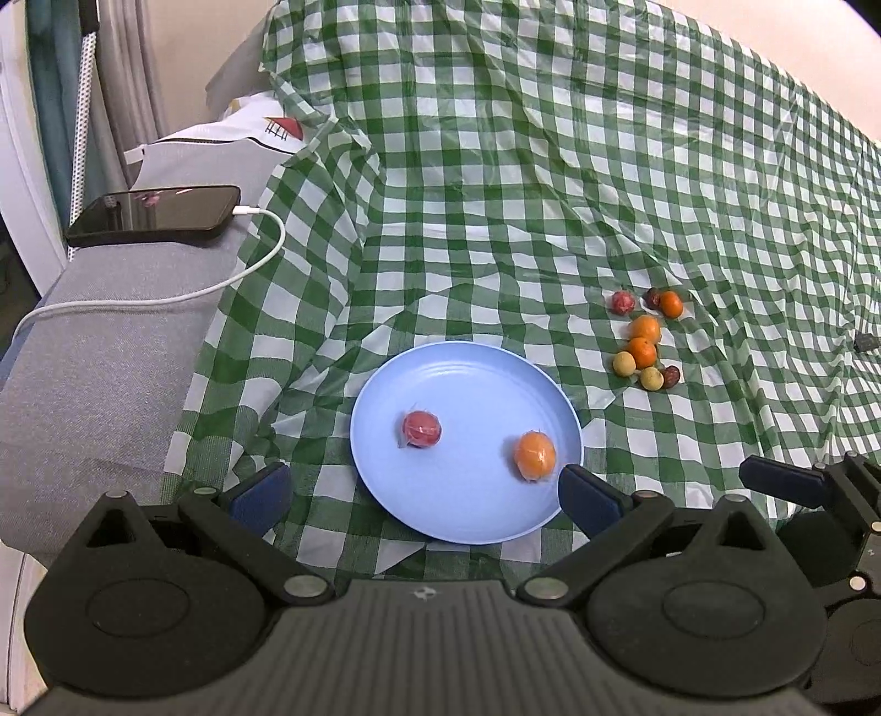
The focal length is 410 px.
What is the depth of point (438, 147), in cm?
56.4
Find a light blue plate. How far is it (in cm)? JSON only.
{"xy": [468, 495], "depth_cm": 32.1}
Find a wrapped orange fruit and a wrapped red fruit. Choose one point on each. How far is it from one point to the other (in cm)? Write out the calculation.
Wrapped orange fruit: pixel (535, 454), depth ≈ 32.3 cm
Wrapped red fruit: pixel (420, 430), depth ≈ 33.1 cm
Offset in the image plane ≈ 9.5 cm
Depth offset = 33.1 - 32.3 = 0.8 cm
Total distance = √(offset in the image plane² + depth offset²) = √(9.5² + 0.8²) = 9.5 cm
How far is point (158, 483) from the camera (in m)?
0.18
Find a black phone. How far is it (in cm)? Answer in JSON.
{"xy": [153, 215], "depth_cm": 26.7}
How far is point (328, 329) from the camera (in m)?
0.36
